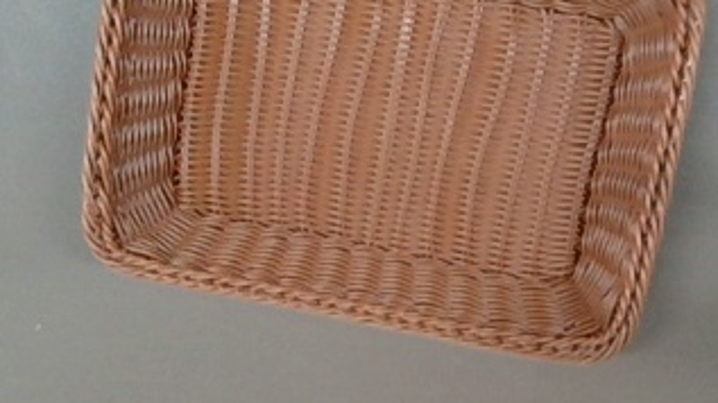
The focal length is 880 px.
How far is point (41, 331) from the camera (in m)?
0.609
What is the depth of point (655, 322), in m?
0.593
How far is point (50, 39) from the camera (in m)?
0.572
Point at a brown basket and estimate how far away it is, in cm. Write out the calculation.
Position in the image: (388, 112)
Edge pixels: (98, 54), (673, 169)
Span in the image = sqrt((673 - 98)^2 + (169 - 54)^2) = 586 px
Physical span: about 34.3 cm
Distance = focal length * physical span / span in the image = 880 * 34.3 / 586 = 51.5 cm
